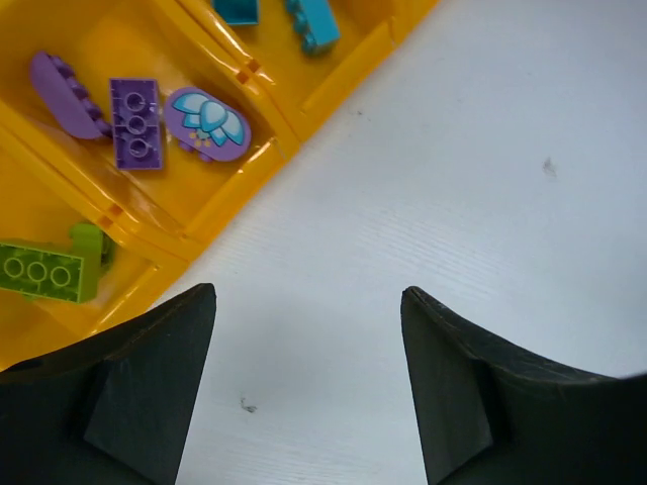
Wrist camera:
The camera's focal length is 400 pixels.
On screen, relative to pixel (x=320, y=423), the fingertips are higher.
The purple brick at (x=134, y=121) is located 213 mm from the end effector's fingertips.
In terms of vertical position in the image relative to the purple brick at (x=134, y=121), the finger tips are further down.
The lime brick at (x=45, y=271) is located 194 mm from the end effector's fingertips.
